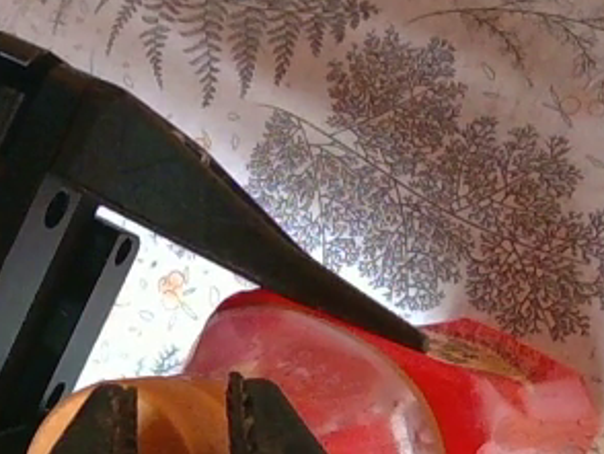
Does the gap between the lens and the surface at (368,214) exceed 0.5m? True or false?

False

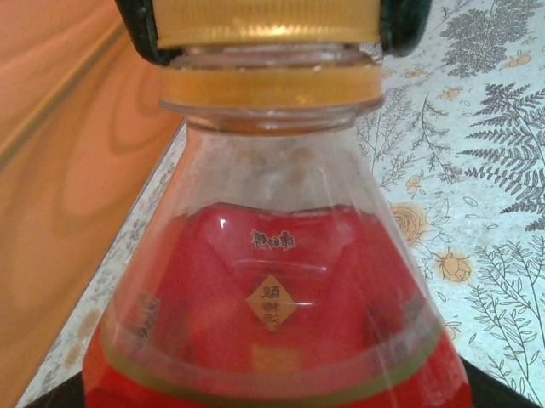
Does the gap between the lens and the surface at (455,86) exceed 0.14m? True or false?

True

